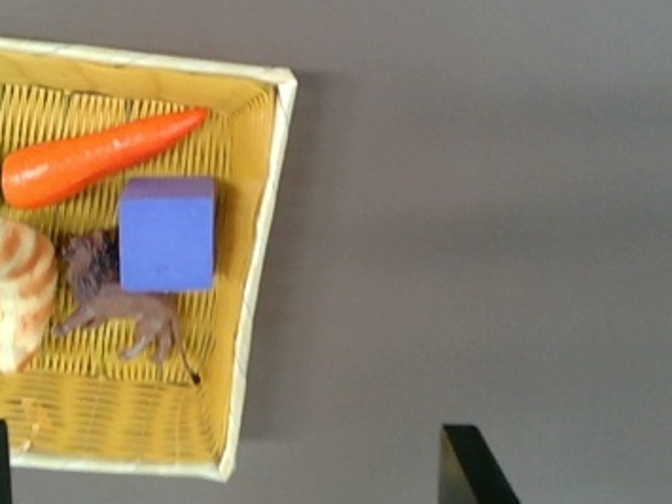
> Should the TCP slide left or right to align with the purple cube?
left
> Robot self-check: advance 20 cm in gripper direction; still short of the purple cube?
Yes
